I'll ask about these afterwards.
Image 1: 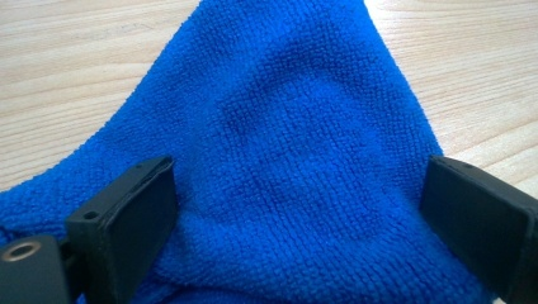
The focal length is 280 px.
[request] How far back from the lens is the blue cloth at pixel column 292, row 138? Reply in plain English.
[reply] The blue cloth at pixel column 292, row 138 sits about 9.3 cm away.
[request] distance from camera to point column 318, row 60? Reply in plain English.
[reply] Depth: 10.1 cm.
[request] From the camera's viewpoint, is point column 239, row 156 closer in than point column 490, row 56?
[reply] yes
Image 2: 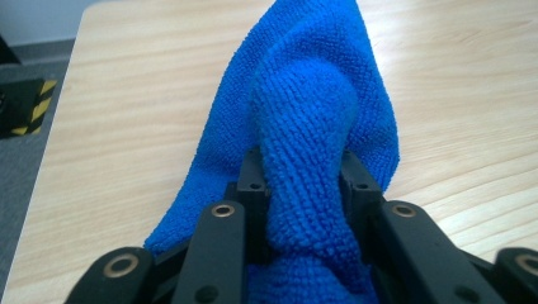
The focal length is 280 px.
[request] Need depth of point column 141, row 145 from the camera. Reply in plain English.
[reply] Approximately 19.0 cm.
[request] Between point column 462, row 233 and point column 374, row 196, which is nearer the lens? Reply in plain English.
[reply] The closer one is point column 374, row 196.
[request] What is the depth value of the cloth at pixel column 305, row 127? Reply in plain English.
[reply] I'd estimate 8.7 cm.
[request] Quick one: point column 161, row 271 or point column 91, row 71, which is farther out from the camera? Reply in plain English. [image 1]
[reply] Point column 91, row 71 lies farther out.
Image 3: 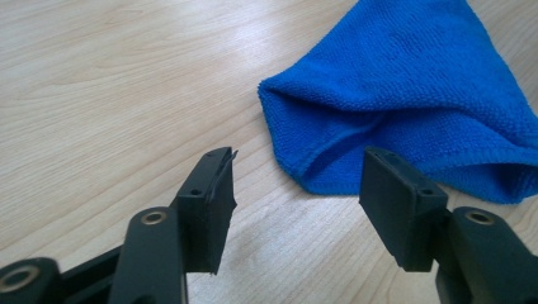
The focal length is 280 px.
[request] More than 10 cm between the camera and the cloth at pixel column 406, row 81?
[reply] yes
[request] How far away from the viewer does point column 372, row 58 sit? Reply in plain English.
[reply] About 15.3 cm.
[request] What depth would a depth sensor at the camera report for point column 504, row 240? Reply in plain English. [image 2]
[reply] The camera is 14.9 cm from point column 504, row 240.
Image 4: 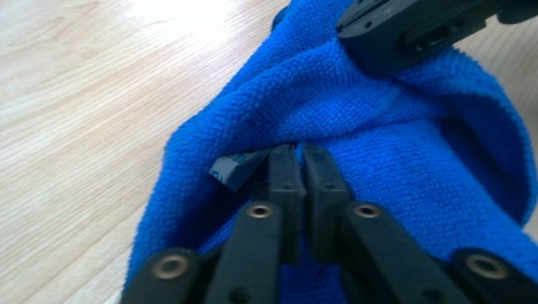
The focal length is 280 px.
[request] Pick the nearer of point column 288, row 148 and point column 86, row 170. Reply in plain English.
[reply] Point column 288, row 148.
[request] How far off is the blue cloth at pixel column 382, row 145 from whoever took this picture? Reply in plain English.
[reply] It's roughly 9.5 cm from the lens.
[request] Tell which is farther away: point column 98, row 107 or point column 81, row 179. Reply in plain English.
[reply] It's point column 98, row 107.
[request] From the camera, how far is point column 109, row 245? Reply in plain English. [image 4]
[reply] Somewhere near 11.1 cm.
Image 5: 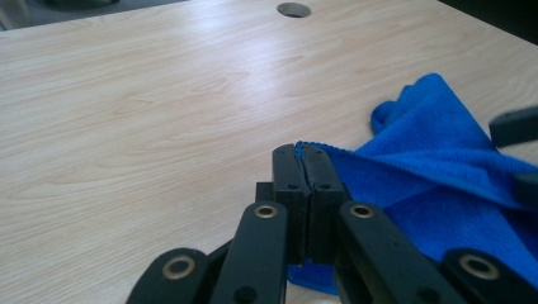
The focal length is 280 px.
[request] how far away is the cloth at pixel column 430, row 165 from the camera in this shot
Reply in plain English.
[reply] Roughly 15.6 cm from the viewpoint.
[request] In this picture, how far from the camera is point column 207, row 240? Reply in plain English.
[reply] The depth is 17.1 cm.
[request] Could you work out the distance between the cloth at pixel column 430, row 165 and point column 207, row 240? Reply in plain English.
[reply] Estimated: 14.0 cm.
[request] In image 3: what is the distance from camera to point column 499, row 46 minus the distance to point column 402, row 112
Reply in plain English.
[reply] Point column 499, row 46 is farther by 7.5 cm.
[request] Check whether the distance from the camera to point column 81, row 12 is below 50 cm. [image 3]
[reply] yes
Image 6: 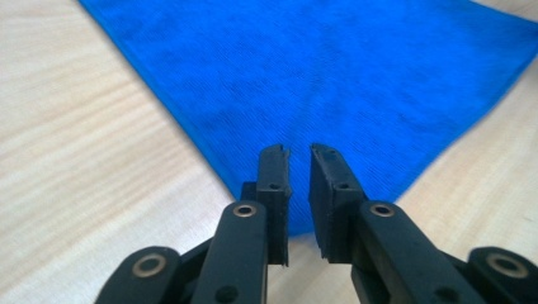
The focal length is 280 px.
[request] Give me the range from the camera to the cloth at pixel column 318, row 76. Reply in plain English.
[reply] 19.8 cm from the camera.
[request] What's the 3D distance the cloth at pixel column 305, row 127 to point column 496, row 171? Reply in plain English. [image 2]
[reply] Approximately 16.6 cm.
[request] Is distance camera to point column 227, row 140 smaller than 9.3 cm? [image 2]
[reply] no
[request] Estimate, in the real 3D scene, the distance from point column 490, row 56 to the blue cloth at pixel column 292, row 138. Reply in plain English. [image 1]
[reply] I get 13.7 cm.
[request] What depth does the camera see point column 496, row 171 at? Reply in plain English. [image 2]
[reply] Approximately 17.8 cm.
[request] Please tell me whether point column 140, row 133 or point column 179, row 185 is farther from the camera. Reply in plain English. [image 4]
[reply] That would be point column 140, row 133.
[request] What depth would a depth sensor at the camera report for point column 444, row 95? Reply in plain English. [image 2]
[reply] 22.7 cm, roughly.
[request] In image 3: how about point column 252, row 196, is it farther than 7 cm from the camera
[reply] yes
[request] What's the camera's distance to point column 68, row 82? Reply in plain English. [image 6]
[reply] Looks like 17.1 cm.
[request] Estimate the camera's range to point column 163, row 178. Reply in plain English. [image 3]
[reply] It's roughly 15.2 cm from the lens.
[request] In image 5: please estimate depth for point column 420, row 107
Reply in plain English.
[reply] Point column 420, row 107 sits about 19.8 cm away.
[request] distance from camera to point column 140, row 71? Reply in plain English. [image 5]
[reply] 27.4 cm or so.
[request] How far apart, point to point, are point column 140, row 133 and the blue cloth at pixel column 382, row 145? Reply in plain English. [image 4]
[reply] Around 11.2 cm, point to point.
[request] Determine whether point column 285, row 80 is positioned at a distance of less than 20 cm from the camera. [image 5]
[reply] no
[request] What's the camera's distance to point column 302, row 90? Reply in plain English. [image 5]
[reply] It's roughly 27.4 cm from the lens.
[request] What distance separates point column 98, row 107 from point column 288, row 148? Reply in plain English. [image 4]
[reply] Around 11.3 cm, point to point.
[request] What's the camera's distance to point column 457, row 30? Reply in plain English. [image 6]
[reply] It's about 25.2 cm away.
